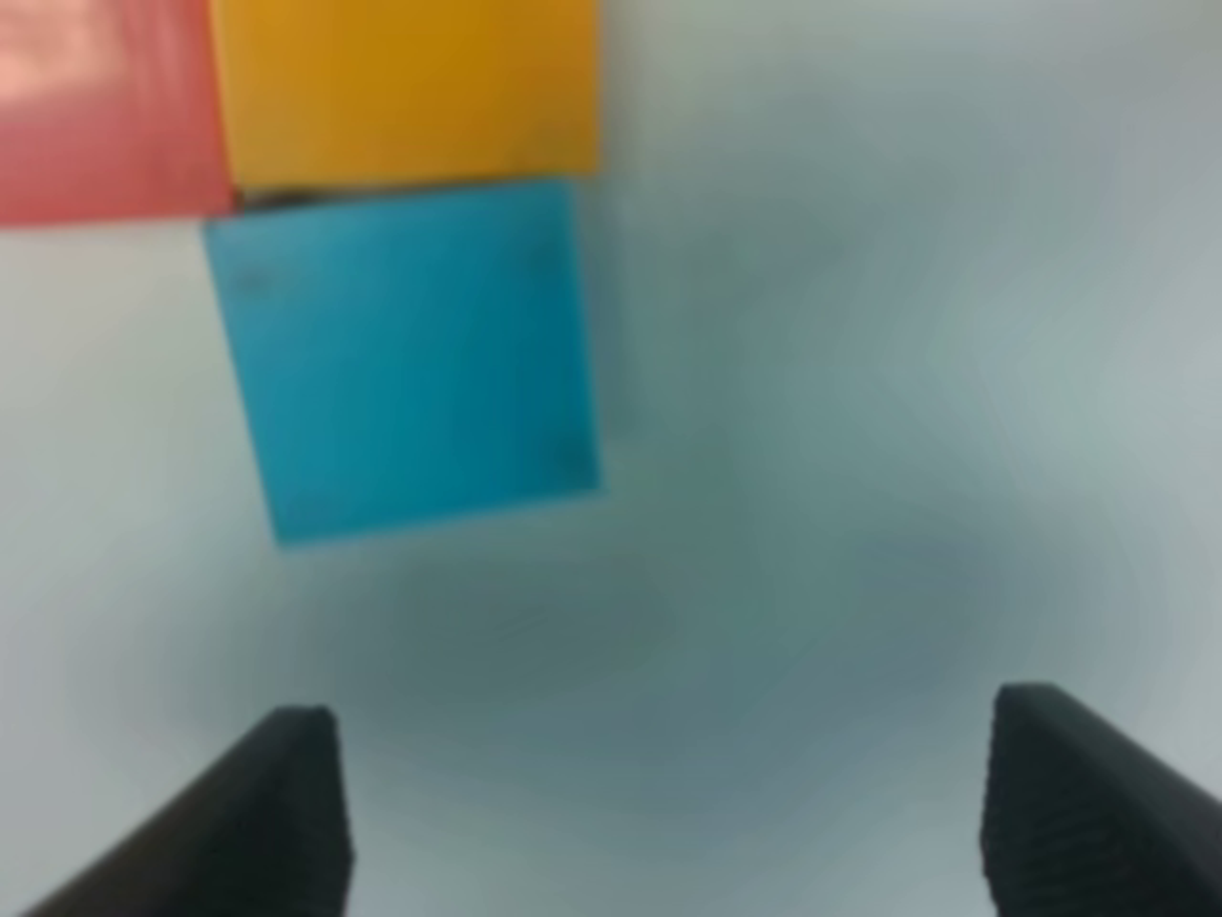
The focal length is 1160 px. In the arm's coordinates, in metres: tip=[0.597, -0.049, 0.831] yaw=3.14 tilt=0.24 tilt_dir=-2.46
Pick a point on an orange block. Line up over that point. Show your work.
Orange block: at (346, 94)
Going straight down, the gripper lands at: (537, 545)
Gap right in the picture ≈ -0.026 m
Gap up in the picture ≈ 0.065 m
Picture right, in the arm's axes = (cos(yaw), sin(yaw)) = (cos(3.14), sin(3.14)) = (-1.000, 0.002)
Picture up, in the arm's axes = (-sin(yaw), cos(yaw)) = (-0.002, -1.000)
Move = gap right * picture right + gap up * picture up = -0.026 * (-1.000, 0.002) + 0.065 * (-0.002, -1.000) = (0.026, -0.065) m
New position = tip + move = (0.597, -0.049) + (0.026, -0.065) = (0.623, -0.114) m
Length of the move = sqrt(0.026^2 + (-0.065)^2) = 0.070 m
Lined up before the move (within 0.02 m)? 0.070 >= 0.02, so no
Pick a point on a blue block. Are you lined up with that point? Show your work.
Blue block: at (405, 329)
Going straight down, the gripper lands at: (537, 545)
Gap right in the picture ≈ -0.021 m
Gap up in the picture ≈ 0.041 m
Picture right, in the arm's axes = (cos(yaw), sin(yaw)) = (cos(3.14), sin(3.14)) = (-1.000, 0.002)
Picture up, in the arm's axes = (-sin(yaw), cos(yaw)) = (-0.002, -1.000)
Move = gap right * picture right + gap up * picture up = -0.021 * (-1.000, 0.002) + 0.041 * (-0.002, -1.000) = (0.021, -0.041) m
New position = tip + move = (0.597, -0.049) + (0.021, -0.041) = (0.618, -0.090) m
Length of the move = sqrt(0.021^2 + (-0.041)^2) = 0.046 m
Lined up (within 0.02 m)? 0.046 >= 0.02, so no
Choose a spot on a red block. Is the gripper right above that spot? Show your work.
Red block: at (107, 81)
Going straight down, the gripper lands at: (537, 545)
Gap right in the picture ≈ -0.049 m
Gap up in the picture ≈ 0.066 m
Picture right, in the arm's axes = (cos(yaw), sin(yaw)) = (cos(3.14), sin(3.14)) = (-1.000, 0.002)
Picture up, in the arm's axes = (-sin(yaw), cos(yaw)) = (-0.002, -1.000)
Move = gap right * picture right + gap up * picture up = -0.049 * (-1.000, 0.002) + 0.066 * (-0.002, -1.000) = (0.049, -0.066) m
New position = tip + move = (0.597, -0.049) + (0.049, -0.066) = (0.646, -0.115) m
Length of the move = sqrt(0.049^2 + (-0.066)^2) = 0.082 m
Lined up (within 0.02 m)? 0.082 >= 0.02, so no
